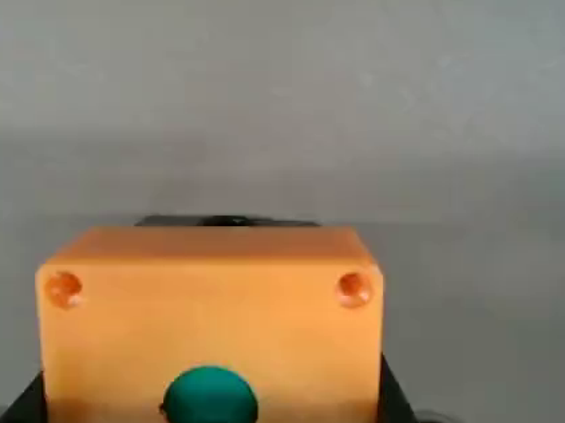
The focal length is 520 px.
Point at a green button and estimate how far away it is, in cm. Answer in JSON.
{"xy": [209, 406], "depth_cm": 11.8}
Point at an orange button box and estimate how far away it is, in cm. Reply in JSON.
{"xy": [209, 355], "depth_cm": 11.6}
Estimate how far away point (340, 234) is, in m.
0.147
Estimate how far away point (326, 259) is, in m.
0.117
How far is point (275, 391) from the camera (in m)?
0.117
